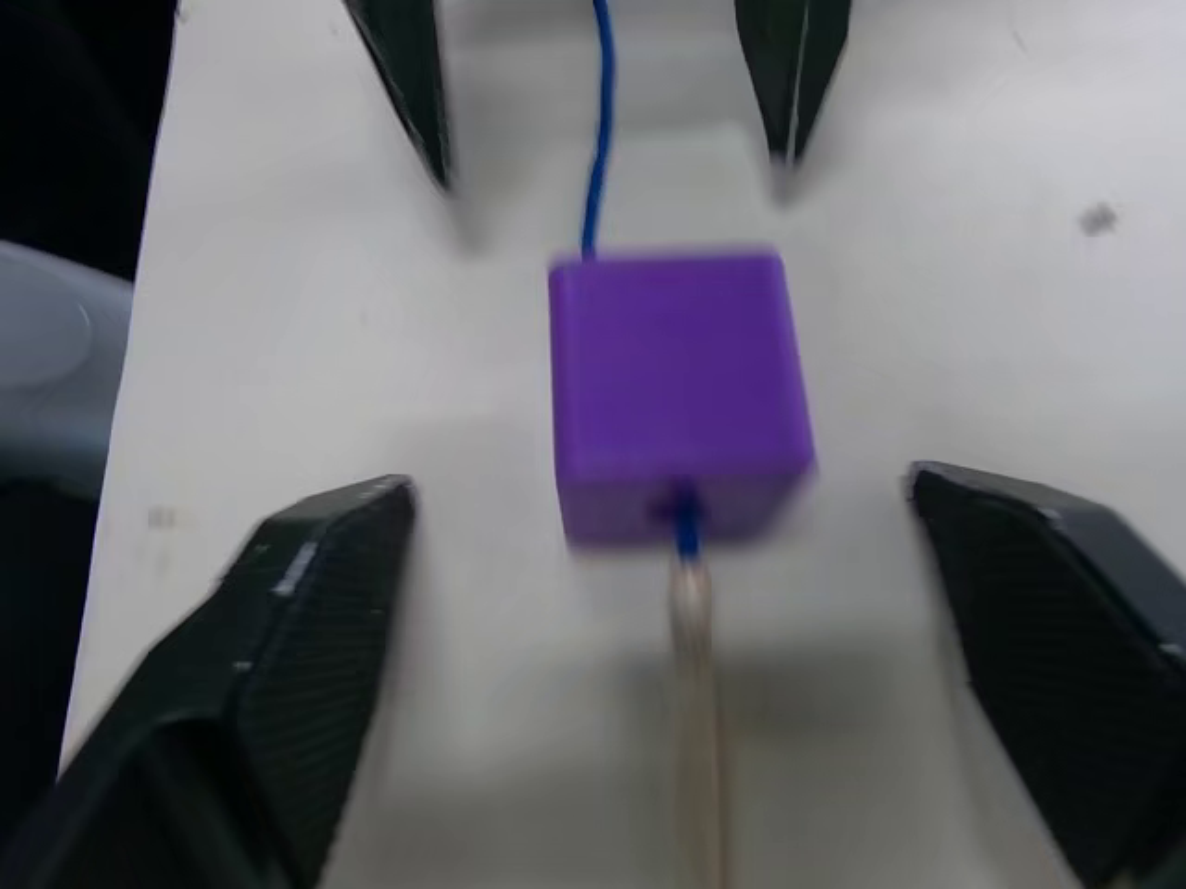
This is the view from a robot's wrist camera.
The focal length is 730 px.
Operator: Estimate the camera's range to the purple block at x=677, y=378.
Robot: 8.4 centimetres
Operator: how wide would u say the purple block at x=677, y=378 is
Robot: 2.9 centimetres
